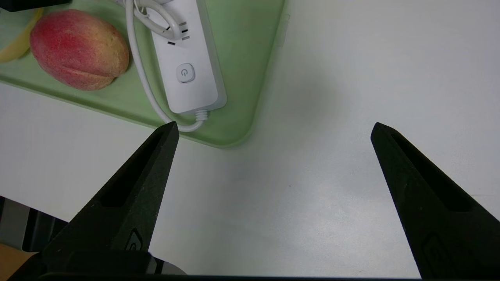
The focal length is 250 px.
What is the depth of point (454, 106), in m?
0.217
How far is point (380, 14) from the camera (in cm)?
22.4
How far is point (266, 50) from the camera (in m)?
0.243
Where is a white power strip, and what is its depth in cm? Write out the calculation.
Pixel: (188, 61)
Endpoints: (158, 61), (214, 48)
Size in the image = sqrt((214 - 158)^2 + (61 - 48)^2) = 57 px
Physical size ≈ 5.3 cm
Distance from the camera = focal length * physical size / size in the image = 250 * 5.3 / 57 = 23.2 cm
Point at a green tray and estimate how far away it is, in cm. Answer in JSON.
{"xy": [243, 18], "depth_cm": 24.5}
